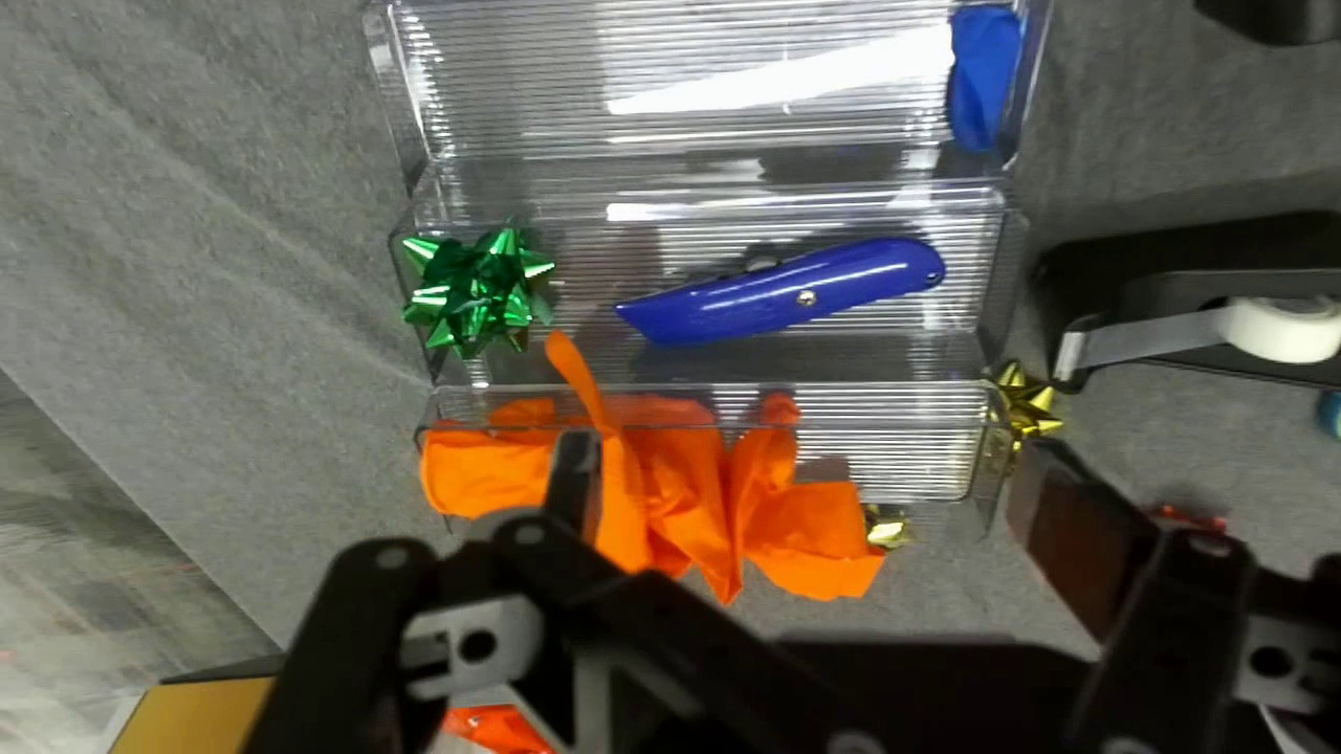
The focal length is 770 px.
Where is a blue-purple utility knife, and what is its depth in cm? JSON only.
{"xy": [844, 275], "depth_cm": 31.8}
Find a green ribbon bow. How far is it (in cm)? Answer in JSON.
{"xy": [473, 300], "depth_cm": 32.6}
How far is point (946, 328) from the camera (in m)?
0.343
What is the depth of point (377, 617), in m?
0.095
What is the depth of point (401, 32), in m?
0.324
